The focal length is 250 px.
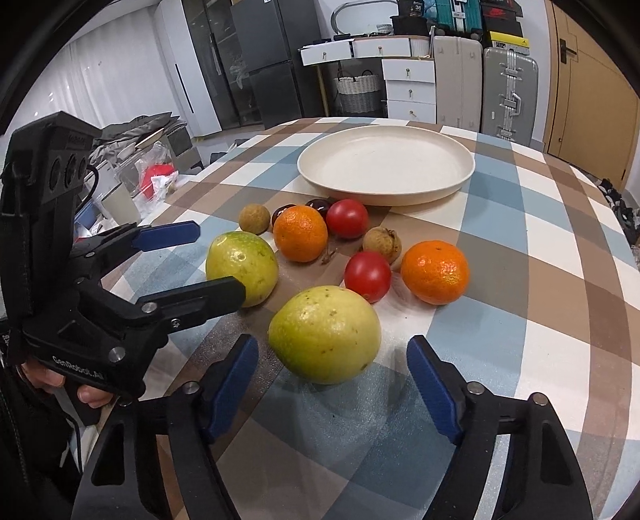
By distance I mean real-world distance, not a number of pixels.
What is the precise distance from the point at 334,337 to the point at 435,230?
167 mm

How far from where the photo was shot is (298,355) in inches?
4.71

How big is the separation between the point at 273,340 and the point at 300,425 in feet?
0.198

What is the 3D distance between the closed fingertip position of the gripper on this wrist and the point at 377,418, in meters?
0.058

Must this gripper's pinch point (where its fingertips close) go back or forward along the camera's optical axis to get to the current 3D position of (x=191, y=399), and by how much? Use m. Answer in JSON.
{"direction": "back", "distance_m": 0.064}

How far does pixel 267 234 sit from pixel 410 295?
164 mm

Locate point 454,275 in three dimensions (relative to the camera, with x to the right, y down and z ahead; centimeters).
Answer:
(8.0, -0.1, 14.7)

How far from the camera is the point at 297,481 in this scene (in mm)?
111

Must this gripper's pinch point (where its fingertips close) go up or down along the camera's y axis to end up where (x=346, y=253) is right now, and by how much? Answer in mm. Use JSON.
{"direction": "up", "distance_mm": 58}

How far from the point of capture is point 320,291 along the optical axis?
0.133 metres

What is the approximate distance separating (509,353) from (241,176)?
0.438 m

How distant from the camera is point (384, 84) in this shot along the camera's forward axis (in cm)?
166.7

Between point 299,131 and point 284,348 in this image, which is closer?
point 284,348

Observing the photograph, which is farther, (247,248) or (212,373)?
(247,248)

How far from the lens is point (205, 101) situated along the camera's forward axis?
2.473 metres

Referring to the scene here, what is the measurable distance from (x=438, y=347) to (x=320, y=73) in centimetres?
252.7

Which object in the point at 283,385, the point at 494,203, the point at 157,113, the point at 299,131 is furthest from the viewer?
the point at 157,113

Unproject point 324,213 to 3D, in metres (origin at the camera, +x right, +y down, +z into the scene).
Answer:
(-0.007, -0.061, 0.234)

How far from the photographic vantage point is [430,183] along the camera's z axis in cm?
27.4

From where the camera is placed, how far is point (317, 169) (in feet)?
1.044

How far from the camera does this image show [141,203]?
67.7 cm

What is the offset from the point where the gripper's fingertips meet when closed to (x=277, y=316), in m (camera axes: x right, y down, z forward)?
(-0.032, -0.014, 0.005)

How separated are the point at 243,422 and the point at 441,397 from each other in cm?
13.2

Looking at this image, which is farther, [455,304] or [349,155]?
[349,155]

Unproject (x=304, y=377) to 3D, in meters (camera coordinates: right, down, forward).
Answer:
(-0.015, 0.056, 0.127)

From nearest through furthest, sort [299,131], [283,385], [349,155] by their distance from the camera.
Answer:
1. [283,385]
2. [349,155]
3. [299,131]

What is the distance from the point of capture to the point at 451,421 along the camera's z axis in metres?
0.064
